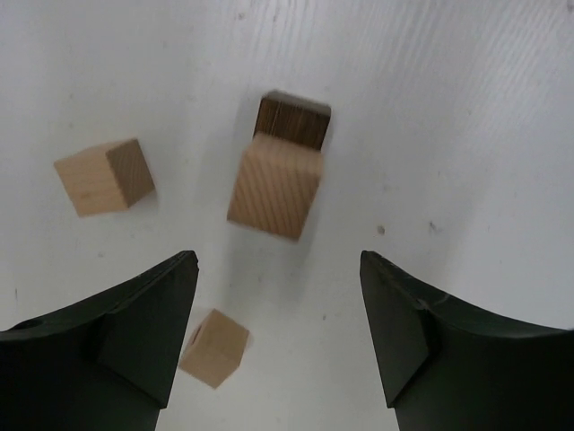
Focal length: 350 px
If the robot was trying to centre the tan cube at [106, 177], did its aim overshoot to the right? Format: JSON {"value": "yes"}
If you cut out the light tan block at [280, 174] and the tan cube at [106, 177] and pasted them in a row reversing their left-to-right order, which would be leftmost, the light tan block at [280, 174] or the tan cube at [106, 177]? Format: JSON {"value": "the light tan block"}
